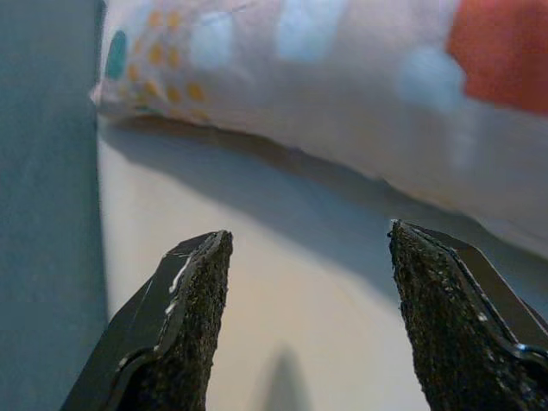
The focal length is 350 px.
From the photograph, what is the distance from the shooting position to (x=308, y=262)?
0.189 meters

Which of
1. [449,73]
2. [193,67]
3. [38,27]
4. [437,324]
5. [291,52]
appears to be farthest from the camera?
[38,27]

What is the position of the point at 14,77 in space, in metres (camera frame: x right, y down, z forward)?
(-0.193, -0.095, 0.264)

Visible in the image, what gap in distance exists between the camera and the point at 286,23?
0.497 feet

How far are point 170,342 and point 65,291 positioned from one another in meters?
0.186

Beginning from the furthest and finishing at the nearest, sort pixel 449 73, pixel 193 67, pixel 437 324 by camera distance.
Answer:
1. pixel 193 67
2. pixel 449 73
3. pixel 437 324

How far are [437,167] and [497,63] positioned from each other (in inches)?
1.74

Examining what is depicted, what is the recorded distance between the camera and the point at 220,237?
100mm

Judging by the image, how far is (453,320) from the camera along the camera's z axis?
0.229ft

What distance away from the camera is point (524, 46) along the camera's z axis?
0.102 m

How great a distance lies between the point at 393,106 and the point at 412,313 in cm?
7.9

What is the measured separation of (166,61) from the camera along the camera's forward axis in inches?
8.79

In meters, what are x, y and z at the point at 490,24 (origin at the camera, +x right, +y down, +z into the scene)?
(0.065, -0.054, 0.105)

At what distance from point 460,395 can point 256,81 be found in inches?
6.11

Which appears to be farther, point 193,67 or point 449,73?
point 193,67

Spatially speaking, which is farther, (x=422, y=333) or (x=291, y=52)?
(x=291, y=52)

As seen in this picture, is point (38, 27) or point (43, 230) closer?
point (43, 230)

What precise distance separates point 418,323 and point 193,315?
0.054 metres

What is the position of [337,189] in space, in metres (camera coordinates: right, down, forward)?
(0.037, -0.009, 0.209)

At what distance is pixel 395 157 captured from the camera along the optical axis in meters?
0.155

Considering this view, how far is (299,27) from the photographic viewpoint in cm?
14.7

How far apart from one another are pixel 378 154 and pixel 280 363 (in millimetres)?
105

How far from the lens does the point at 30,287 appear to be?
0.193m
